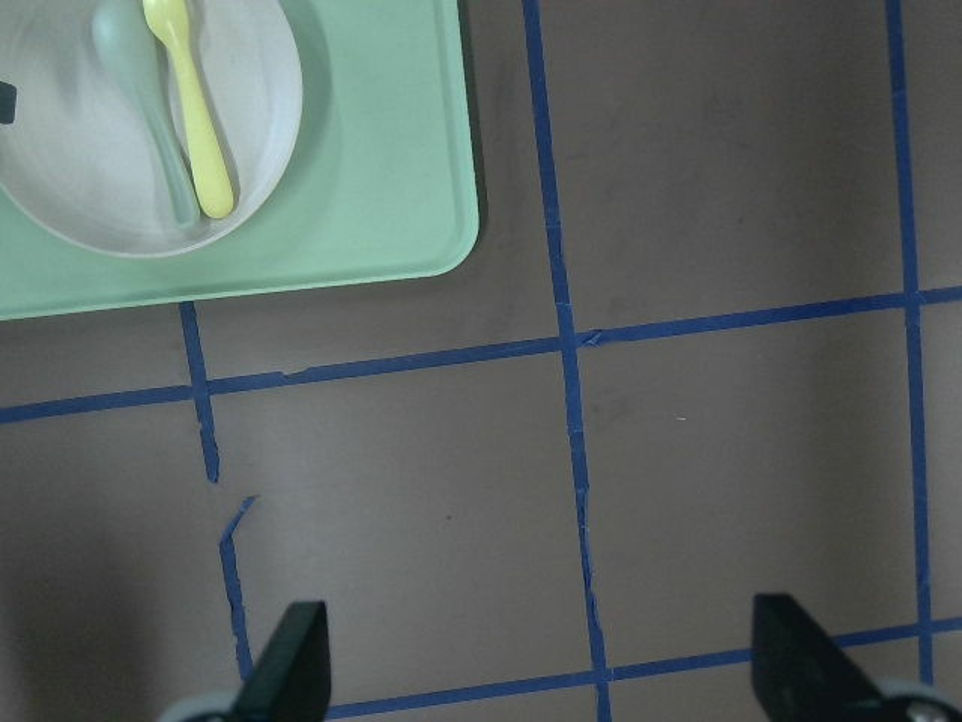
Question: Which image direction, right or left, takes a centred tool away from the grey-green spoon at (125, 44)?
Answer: right

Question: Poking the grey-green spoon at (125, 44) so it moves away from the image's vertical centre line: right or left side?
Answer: right

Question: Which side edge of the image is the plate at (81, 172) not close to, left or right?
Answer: right

